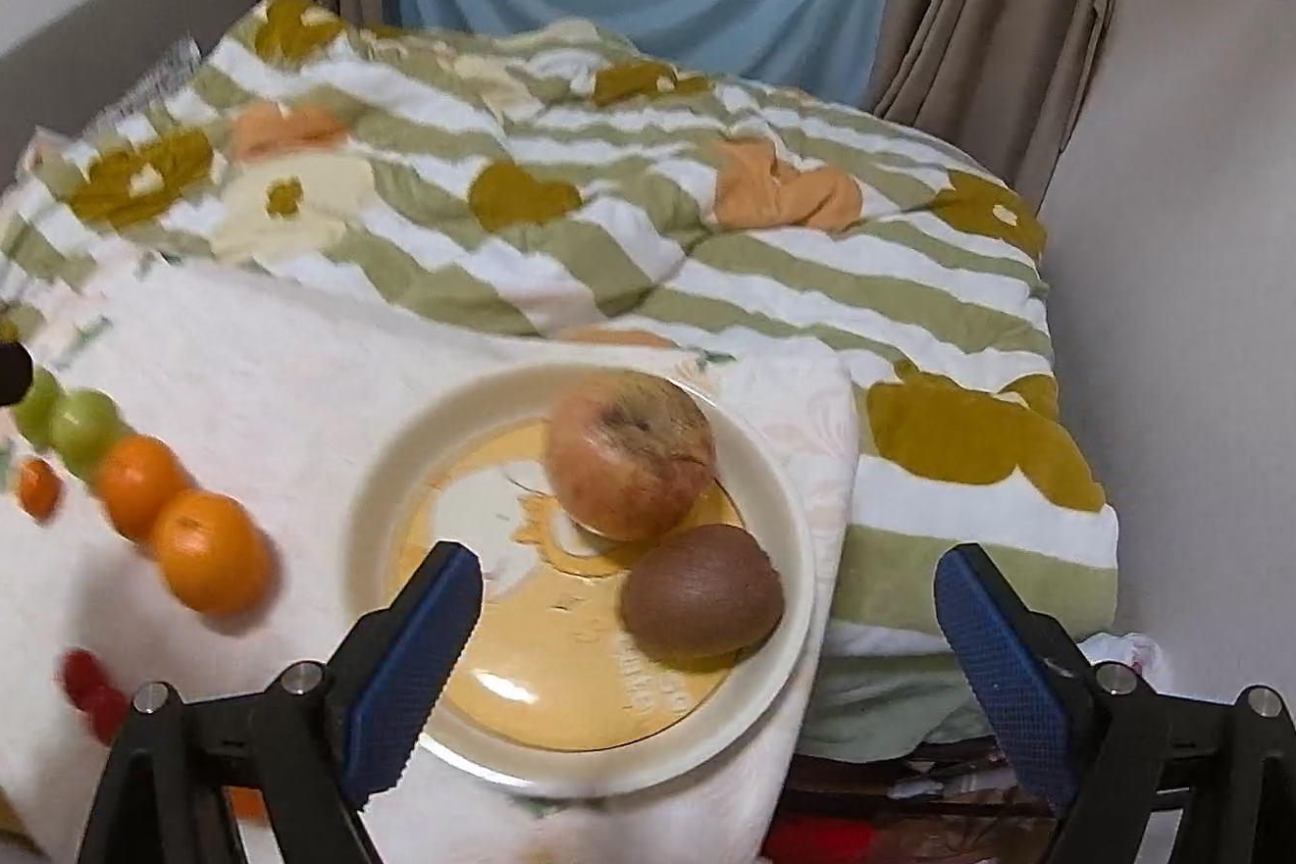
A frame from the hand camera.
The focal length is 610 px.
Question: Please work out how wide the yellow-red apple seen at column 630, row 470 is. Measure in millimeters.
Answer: around 69 mm

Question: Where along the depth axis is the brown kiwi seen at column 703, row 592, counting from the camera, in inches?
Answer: around 8.4 in

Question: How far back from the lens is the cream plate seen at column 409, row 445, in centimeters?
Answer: around 25.3 cm

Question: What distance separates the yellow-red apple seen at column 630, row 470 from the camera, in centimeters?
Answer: around 21.9 cm

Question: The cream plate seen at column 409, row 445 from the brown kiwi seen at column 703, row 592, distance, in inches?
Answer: around 5.9 in

